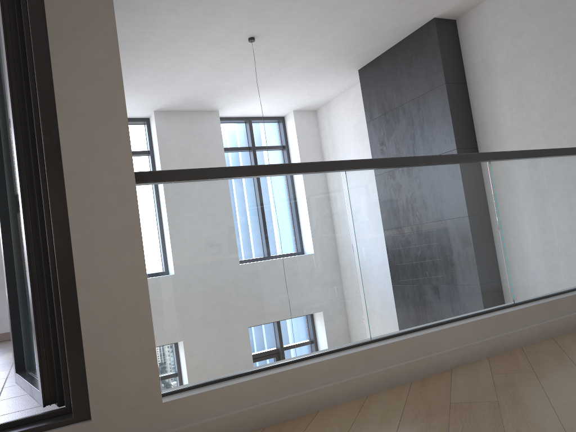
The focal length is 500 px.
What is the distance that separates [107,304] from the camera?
1.84 m

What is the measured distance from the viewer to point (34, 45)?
187 cm

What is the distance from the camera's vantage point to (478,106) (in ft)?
17.9

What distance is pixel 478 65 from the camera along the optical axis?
17.7 feet

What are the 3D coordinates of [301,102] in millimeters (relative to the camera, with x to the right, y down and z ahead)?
(219, -1805, 7943)

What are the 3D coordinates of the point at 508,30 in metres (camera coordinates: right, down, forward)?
(2.22, -1.87, 5.03)

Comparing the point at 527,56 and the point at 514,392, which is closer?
the point at 514,392

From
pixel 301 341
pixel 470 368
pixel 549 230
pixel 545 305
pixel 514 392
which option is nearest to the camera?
pixel 514 392

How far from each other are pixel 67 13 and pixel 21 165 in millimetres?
615

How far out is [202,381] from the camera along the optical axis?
2.04 meters

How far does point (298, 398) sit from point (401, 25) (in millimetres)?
4675

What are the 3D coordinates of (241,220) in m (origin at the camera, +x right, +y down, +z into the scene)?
(-0.21, 0.02, 2.21)

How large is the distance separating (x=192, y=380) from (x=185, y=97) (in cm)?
548

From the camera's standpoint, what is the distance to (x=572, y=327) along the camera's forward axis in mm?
2900

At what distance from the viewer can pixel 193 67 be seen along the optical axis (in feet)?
19.4

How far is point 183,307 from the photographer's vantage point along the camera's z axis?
2.05 meters

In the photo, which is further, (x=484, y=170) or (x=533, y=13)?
(x=533, y=13)

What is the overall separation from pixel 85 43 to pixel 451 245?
203cm

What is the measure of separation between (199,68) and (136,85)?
0.86 m

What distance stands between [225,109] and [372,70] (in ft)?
7.86

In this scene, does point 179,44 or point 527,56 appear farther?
point 179,44

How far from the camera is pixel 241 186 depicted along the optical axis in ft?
7.30

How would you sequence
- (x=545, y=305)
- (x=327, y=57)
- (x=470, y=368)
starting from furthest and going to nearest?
(x=327, y=57) > (x=545, y=305) > (x=470, y=368)
